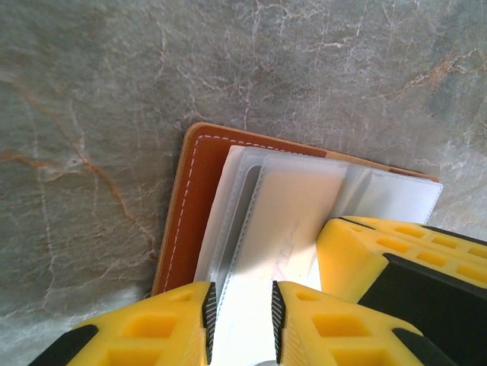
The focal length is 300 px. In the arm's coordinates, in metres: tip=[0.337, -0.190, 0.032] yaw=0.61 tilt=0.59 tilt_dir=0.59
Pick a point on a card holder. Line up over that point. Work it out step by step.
Card holder: at (194, 207)
Going straight down, the gripper lands at: (221, 269)
Offset right in the image ≈ -0.005 m
Offset up in the image ≈ 0.024 m
Image right, in the arm's axes = (cos(yaw), sin(yaw)) = (cos(0.61), sin(0.61)) = (0.820, 0.573)
Image up, in the arm's axes = (-sin(yaw), cos(yaw)) = (-0.573, 0.820)
Move = offset right × image right + offset up × image up = -0.005 × (0.820, 0.573) + 0.024 × (-0.573, 0.820) = (-0.018, 0.017) m
Target = tip + move = (0.337, -0.190) + (-0.018, 0.017) = (0.319, -0.173) m
Distance to move = √((-0.018)² + 0.017²) = 0.025 m
Lined up already (within 0.02 m)? 0.025 ≥ 0.02, so no
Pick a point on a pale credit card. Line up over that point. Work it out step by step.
Pale credit card: at (293, 207)
Going straight down, the gripper lands at: (221, 269)
Offset right in the image ≈ 0.033 m
Offset up in the image ≈ 0.012 m
Image right, in the arm's axes = (cos(yaw), sin(yaw)) = (cos(0.61), sin(0.61)) = (0.820, 0.573)
Image up, in the arm's axes = (-sin(yaw), cos(yaw)) = (-0.573, 0.820)
Move = offset right × image right + offset up × image up = 0.033 × (0.820, 0.573) + 0.012 × (-0.573, 0.820) = (0.020, 0.029) m
Target = tip + move = (0.337, -0.190) + (0.020, 0.029) = (0.357, -0.161) m
Distance to move = √(0.020² + 0.029²) = 0.035 m
Lined up already (within 0.02 m)? 0.035 ≥ 0.02, so no
